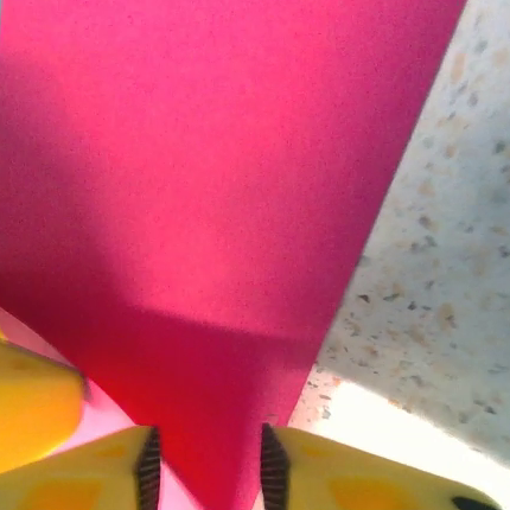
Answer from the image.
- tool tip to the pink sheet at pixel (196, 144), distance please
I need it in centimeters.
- ~7 cm
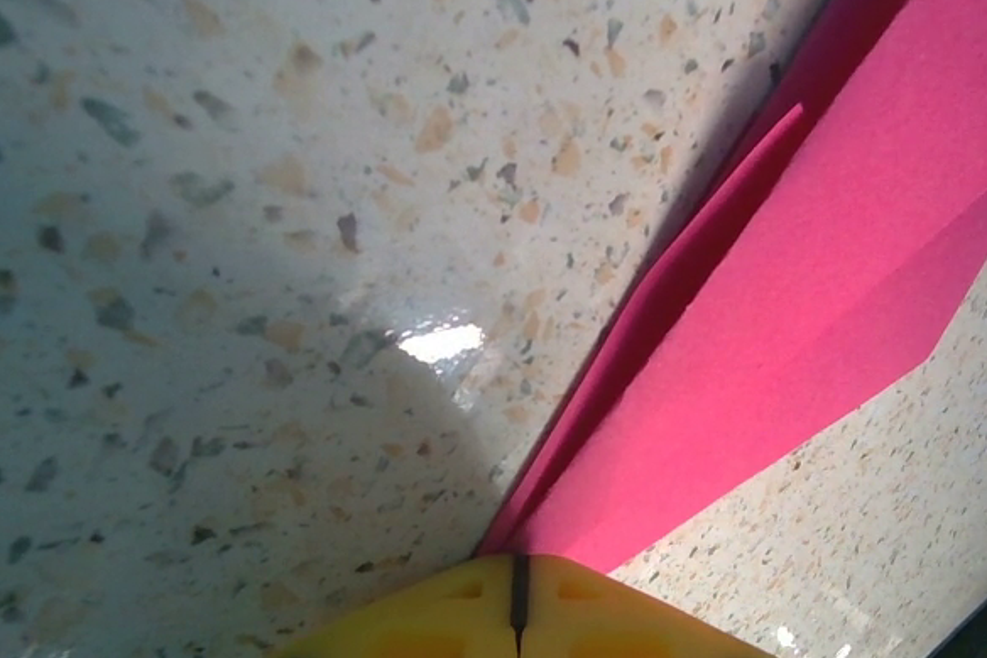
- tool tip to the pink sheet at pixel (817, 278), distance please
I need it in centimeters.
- ~7 cm
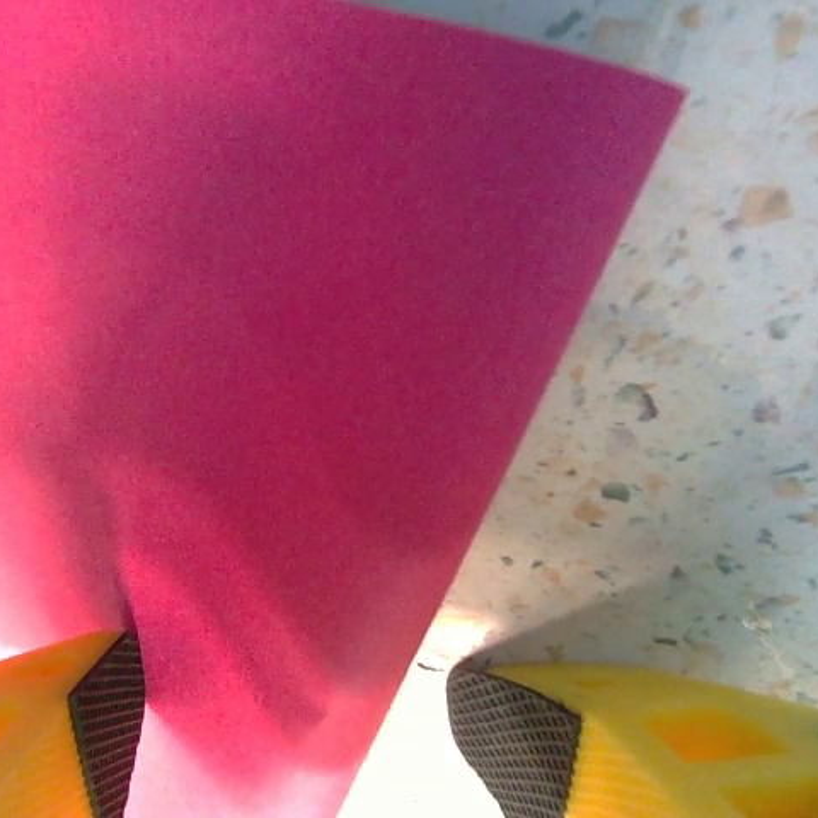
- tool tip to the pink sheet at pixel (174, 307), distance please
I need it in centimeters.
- ~5 cm
